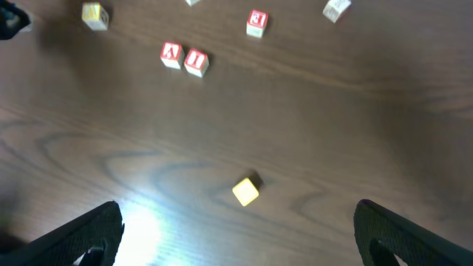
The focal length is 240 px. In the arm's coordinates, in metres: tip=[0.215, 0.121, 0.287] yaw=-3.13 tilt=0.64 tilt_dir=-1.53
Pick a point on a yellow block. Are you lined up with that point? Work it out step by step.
Yellow block: at (245, 191)
Spot straight below the gripper: (238, 193)
Error right in the picture: about 0.011 m
Error up in the picture: about 0.002 m
Picture right, in the arm's axes = (cos(yaw), sin(yaw)) = (cos(-3.13), sin(-3.13)) = (-1.000, -0.012)
Picture up, in the arm's axes = (-sin(yaw), cos(yaw)) = (0.012, -1.000)
Move = error right * picture right + error up * picture up = 0.011 * (-1.000, -0.012) + 0.002 * (0.012, -1.000) = (-0.011, -0.002) m
Goal = tip + move = (0.215, 0.121) + (-0.011, -0.002) = (0.204, 0.119) m
Distance to move = sqrt((-0.011)^2 + (-0.002)^2) = 0.011 m
Lined up (within 0.02 m)? 0.011 < 0.02, so yes
